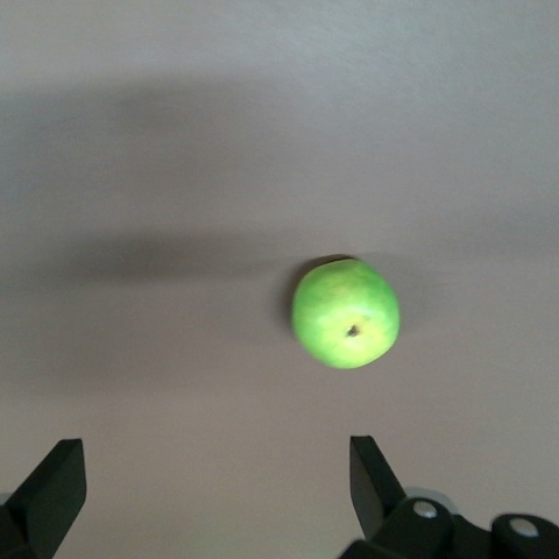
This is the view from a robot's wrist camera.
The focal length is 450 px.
How far does the apple sit from the gripper fingertips?
17.3 cm
